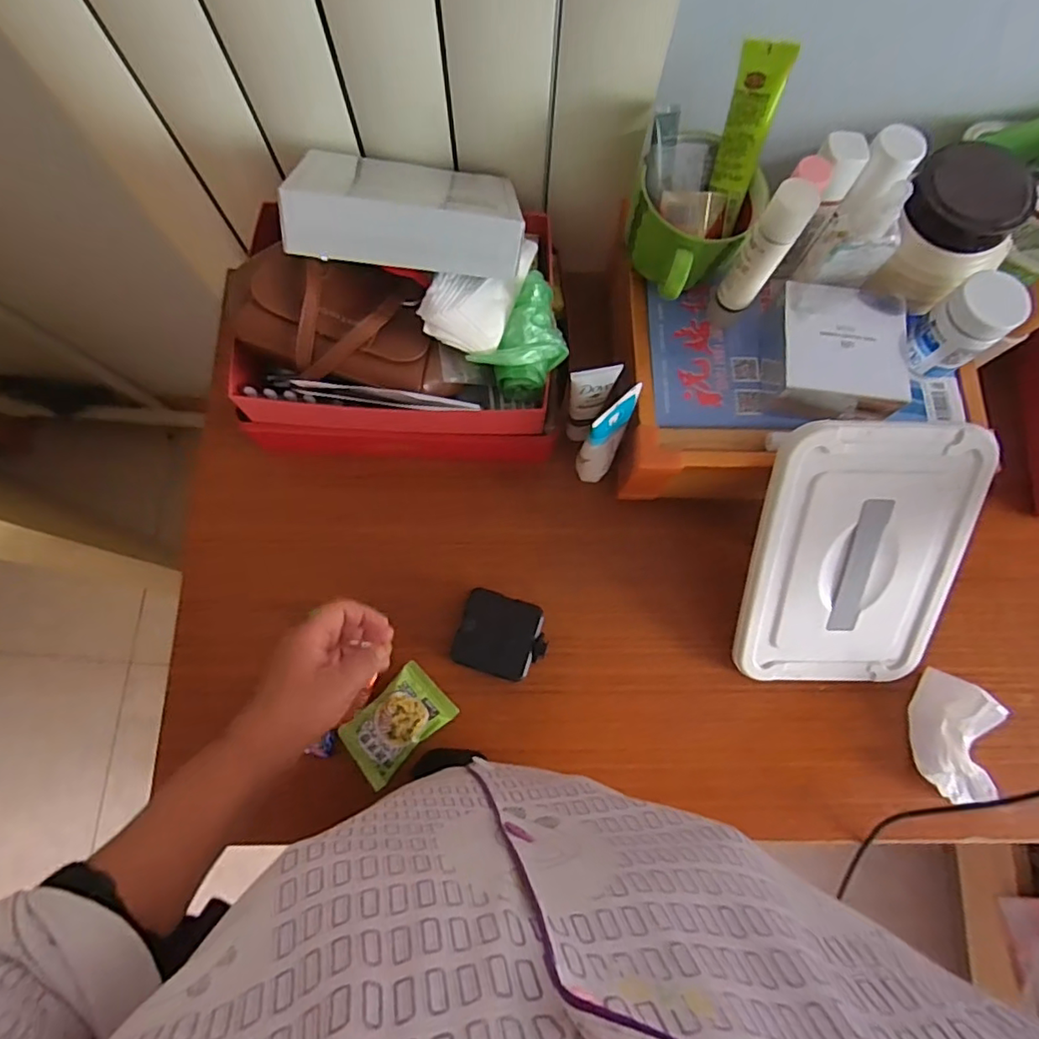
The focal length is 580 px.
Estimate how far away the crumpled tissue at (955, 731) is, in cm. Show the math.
Endpoints: (956, 676), (956, 805)
Physical size ≈ 11.6 cm
Size in the image = 805 − 676 = 129 px
Distance = focal length × physical size / size in the image = 580 × 11.6 / 129 = 52.2 cm
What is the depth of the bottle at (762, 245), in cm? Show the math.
Endpoints: (808, 182), (723, 309)
Physical size ≈ 11.6 cm
Size in the image = √((808 − 723)² + (309 − 182)²) = 153 px
Distance = focal length × physical size / size in the image = 580 × 11.6 / 153 = 44.0 cm
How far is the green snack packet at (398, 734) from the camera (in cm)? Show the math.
Endpoints: (355, 763), (437, 685)
Physical size ≈ 10.3 cm
Size in the image = √((437 − 355)² + (763 − 685)²) = 113 px
Distance = focal length × physical size / size in the image = 580 × 10.3 / 113 = 52.9 cm
